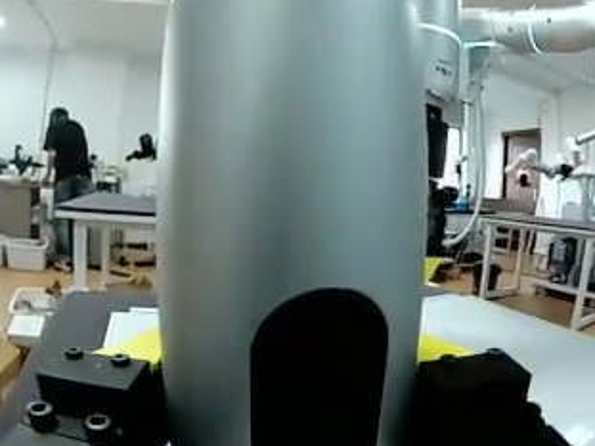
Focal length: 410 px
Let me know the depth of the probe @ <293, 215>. 6.8 cm, roughly.
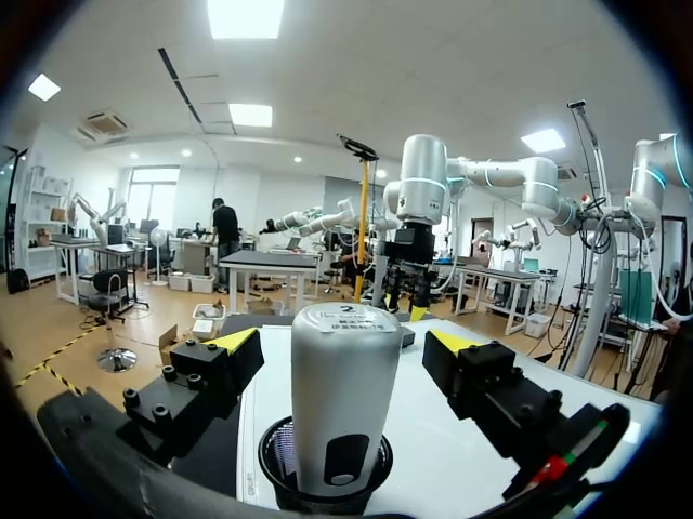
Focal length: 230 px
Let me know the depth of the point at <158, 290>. 262.5 cm, roughly.
